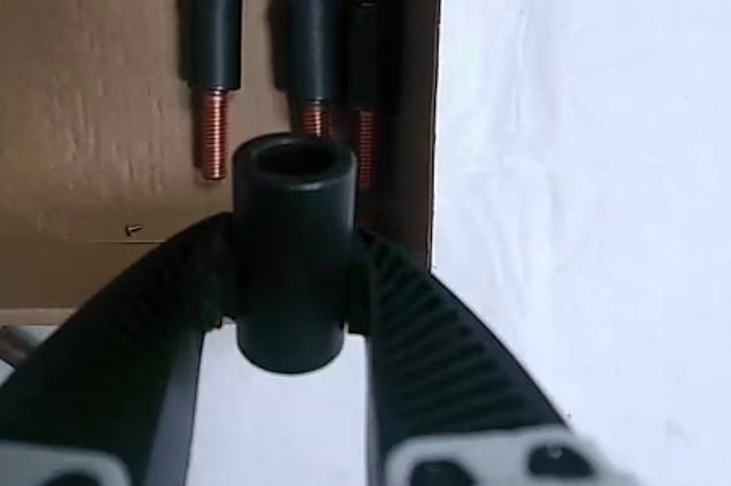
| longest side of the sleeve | 4.5 cm |
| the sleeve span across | 2.1 cm |
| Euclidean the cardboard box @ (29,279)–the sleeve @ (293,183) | 13.0 cm |
